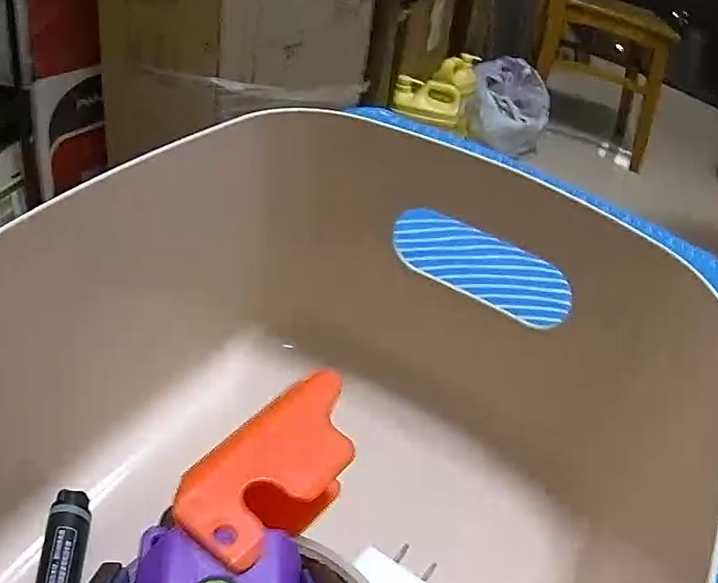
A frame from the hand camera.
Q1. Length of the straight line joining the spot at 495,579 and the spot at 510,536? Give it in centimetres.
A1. About 2.3 cm.

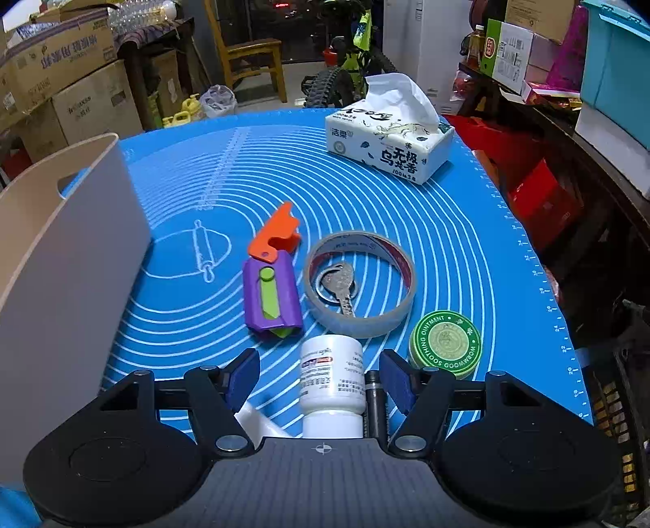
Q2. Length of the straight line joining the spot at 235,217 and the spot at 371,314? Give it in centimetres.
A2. About 16.9 cm.

